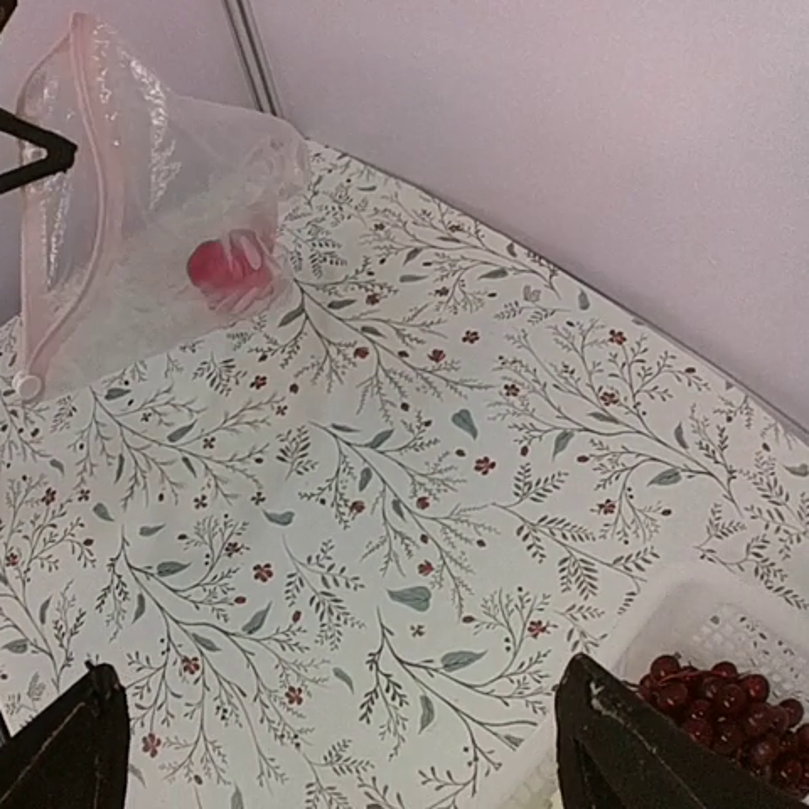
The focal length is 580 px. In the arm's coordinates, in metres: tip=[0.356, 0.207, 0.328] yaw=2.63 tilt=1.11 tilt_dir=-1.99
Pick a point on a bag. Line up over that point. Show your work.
Bag: pixel (112, 253)
Spot straight below the gripper: (426, 755)
Gap right in the picture ≈ -0.132 m
Gap up in the picture ≈ 0.229 m
Picture right, in the arm's axes = (cos(yaw), sin(yaw)) = (cos(2.63), sin(2.63)) = (-0.872, 0.490)
Picture up, in the arm's axes = (-sin(yaw), cos(yaw)) = (-0.490, -0.872)
Move = gap right * picture right + gap up * picture up = -0.132 * (-0.872, 0.490) + 0.229 * (-0.490, -0.872) = (0.003, -0.264) m
New position = tip + move = (0.356, 0.207) + (0.003, -0.264) = (0.359, -0.057) m
Length of the move = sqrt(0.003^2 + (-0.264)^2) = 0.264 m
Lined up before moving (within 0.02 m)? 0.264 >= 0.02, so no
